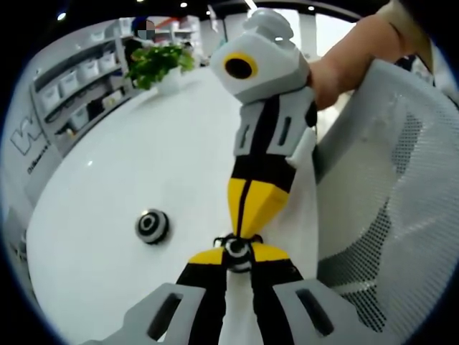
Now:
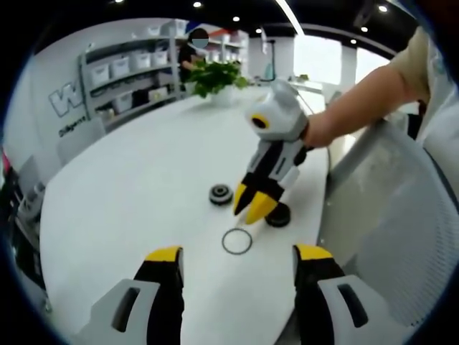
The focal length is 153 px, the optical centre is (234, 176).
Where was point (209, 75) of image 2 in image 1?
[149, 62]
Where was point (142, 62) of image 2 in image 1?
[90, 71]
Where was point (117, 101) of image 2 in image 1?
[74, 119]
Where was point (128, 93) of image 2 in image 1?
[82, 107]
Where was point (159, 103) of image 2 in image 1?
[116, 108]
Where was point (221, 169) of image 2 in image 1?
[157, 180]
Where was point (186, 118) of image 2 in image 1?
[131, 117]
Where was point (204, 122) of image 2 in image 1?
[147, 117]
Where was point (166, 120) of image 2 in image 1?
[112, 126]
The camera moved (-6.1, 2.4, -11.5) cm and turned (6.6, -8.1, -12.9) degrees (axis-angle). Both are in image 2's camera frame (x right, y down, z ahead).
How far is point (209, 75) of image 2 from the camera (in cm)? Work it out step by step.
In image 1: (149, 62)
Lens distortion: too large to triangulate
Depth ≈ 68.1 cm
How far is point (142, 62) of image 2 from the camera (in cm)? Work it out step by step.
In image 1: (90, 71)
Lens distortion: too large to triangulate
Depth ≈ 136.4 cm
